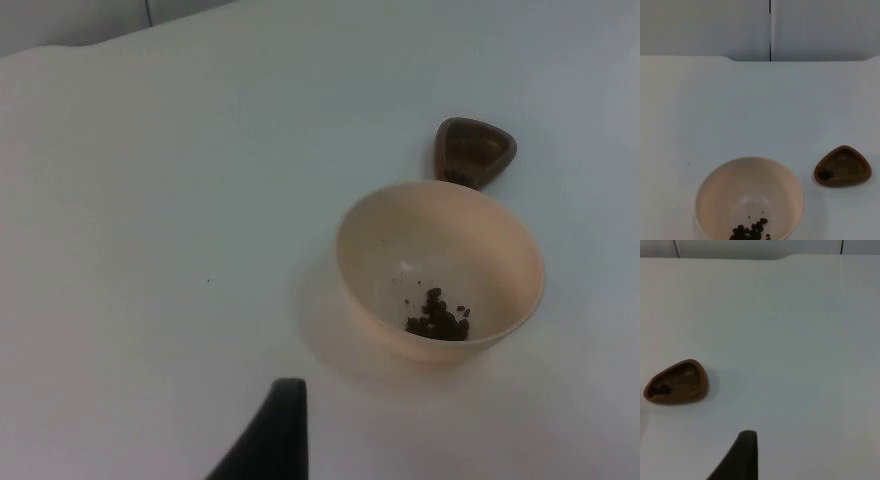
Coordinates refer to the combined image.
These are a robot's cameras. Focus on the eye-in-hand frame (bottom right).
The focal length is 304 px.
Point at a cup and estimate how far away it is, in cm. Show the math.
Location: (677, 382)
Opposite edges: (644, 396), (707, 375)
Size in pixels = √((707 - 644)² + (396 - 375)²) = 66 px
Physical size ≈ 9.5 cm
Depth = focal length · physical size / size in pixels = 304 · 9.5 / 66 = 43.8 cm
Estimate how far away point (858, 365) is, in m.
0.50
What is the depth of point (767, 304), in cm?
61.0
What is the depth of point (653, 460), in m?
0.41
